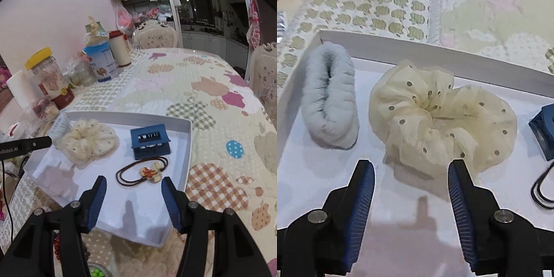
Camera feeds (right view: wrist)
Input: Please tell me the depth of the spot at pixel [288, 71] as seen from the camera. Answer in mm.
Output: 244 millimeters
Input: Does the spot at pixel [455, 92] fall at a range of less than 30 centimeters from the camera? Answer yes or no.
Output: yes
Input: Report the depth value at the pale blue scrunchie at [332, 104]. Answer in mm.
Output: 189 millimeters
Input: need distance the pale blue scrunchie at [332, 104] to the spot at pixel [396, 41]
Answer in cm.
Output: 9.6 centimeters
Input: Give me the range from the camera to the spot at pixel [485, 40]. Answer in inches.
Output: 11.7 inches
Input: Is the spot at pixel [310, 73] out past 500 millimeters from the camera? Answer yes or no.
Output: no
